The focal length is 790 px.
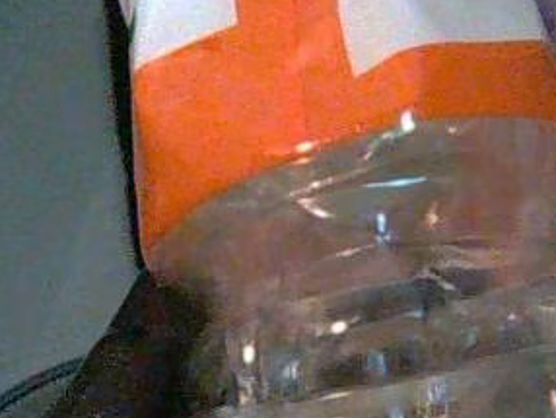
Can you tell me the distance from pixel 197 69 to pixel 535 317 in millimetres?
42

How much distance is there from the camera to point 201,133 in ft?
0.260

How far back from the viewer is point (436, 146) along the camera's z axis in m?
0.074

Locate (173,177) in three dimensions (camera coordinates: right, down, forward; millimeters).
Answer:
(-10, -3, 80)

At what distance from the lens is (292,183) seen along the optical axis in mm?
75

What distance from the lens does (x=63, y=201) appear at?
74.8cm

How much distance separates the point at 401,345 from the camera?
0.236 feet

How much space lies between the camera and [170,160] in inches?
3.17

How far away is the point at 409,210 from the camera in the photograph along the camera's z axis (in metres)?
0.075

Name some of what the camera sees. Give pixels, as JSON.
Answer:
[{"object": "clear plastic bottle", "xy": [372, 224]}]

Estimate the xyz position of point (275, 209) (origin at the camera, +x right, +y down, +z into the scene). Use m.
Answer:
(0.000, 0.000, 0.076)

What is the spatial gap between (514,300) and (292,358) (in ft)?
0.072

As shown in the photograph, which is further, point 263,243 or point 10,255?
point 10,255

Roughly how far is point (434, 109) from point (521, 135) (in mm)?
12

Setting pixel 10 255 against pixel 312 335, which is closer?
pixel 312 335

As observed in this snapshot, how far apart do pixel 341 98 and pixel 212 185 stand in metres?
0.015

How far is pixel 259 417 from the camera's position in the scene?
7.4 cm
